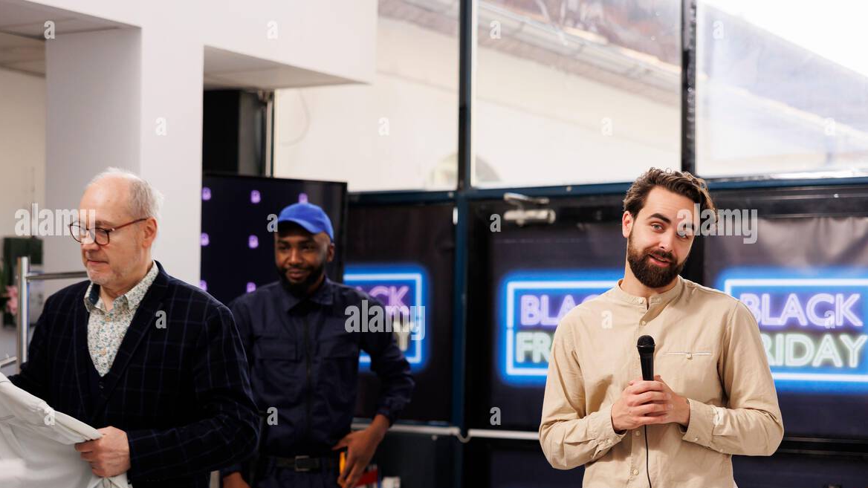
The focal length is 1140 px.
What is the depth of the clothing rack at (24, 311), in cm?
392.4
